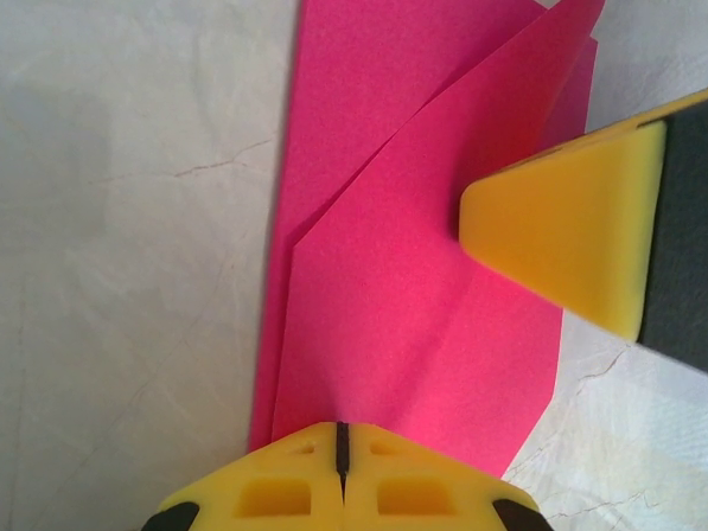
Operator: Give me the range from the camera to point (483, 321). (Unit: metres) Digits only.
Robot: 0.116
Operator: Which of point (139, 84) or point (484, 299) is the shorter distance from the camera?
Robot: point (139, 84)
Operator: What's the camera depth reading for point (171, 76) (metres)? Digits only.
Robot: 0.065
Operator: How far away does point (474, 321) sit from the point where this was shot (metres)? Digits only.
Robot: 0.114
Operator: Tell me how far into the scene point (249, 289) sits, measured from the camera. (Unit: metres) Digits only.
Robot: 0.078
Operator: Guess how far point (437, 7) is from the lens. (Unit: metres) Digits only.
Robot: 0.091
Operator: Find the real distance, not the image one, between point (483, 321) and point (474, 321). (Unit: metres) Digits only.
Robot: 0.003
